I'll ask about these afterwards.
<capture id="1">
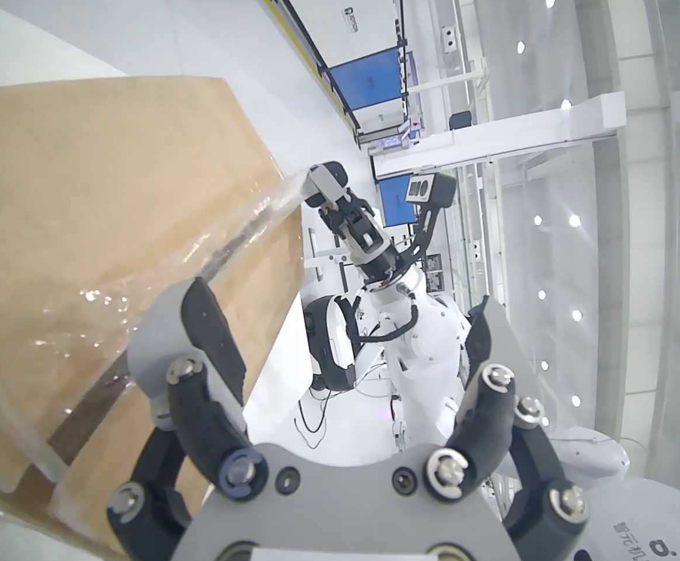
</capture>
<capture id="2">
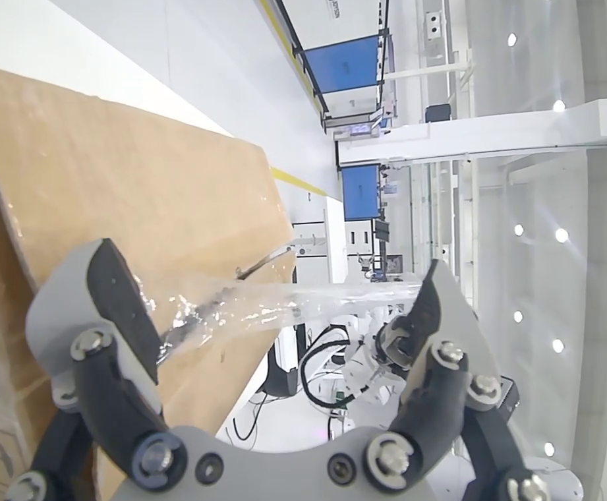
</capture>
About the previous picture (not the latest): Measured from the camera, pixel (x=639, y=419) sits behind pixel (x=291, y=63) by 7.7 feet.
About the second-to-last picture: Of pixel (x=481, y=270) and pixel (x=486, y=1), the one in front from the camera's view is pixel (x=486, y=1).
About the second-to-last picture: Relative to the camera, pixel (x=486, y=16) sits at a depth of 15.7 feet.
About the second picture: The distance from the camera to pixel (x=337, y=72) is 14.0 feet.
